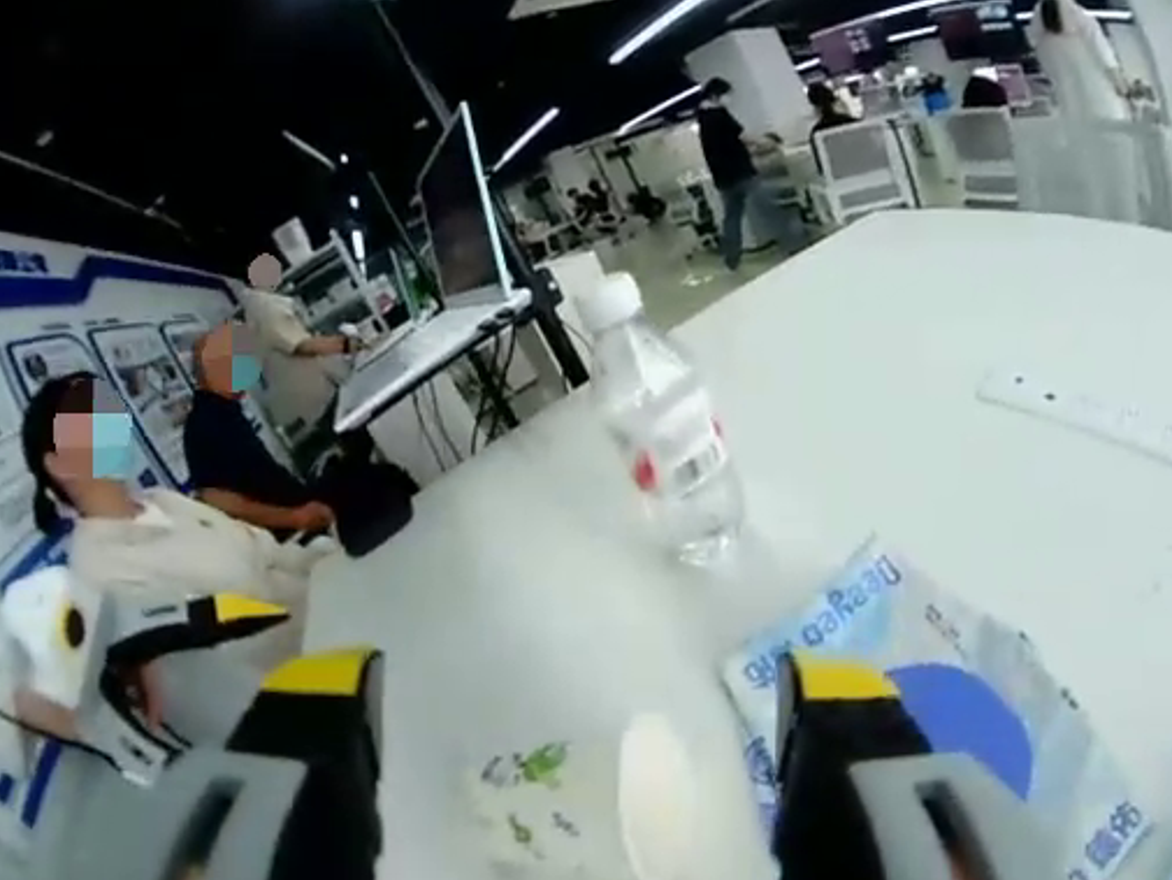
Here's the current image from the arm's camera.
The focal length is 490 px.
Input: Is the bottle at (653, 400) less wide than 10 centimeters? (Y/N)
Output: Y
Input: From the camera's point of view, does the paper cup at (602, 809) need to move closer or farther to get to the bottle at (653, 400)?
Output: Farther
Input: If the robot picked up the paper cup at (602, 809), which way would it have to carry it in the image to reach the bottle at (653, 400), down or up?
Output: Up
